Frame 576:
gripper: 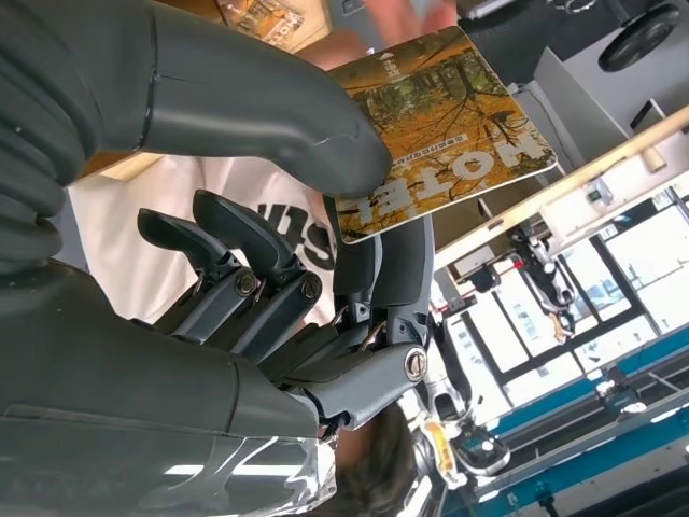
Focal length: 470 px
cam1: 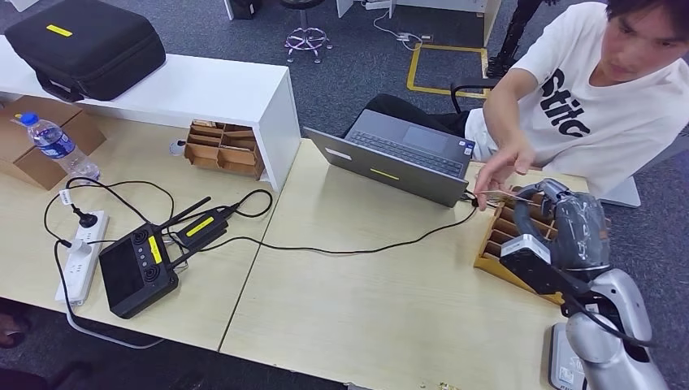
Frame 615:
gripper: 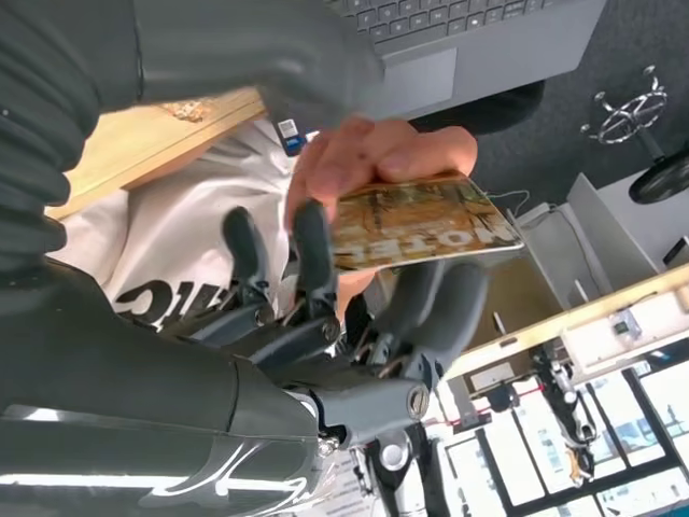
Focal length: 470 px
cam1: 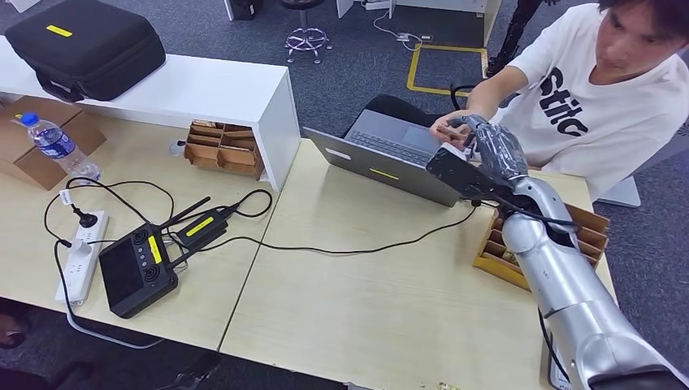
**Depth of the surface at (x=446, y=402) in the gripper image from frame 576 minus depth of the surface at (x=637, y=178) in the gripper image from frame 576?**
-1.01 m

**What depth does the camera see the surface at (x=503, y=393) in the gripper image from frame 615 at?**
4.72 m

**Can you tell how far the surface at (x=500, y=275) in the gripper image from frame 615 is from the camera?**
2.89 m

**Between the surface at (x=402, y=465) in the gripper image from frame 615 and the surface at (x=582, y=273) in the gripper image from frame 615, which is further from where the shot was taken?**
the surface at (x=582, y=273) in the gripper image from frame 615

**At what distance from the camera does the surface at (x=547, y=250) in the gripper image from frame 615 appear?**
2.95 m

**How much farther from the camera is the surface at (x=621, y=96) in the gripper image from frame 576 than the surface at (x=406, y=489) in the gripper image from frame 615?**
1.13 m

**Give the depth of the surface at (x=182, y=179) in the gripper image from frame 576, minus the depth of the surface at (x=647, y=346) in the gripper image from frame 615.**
-1.96 m

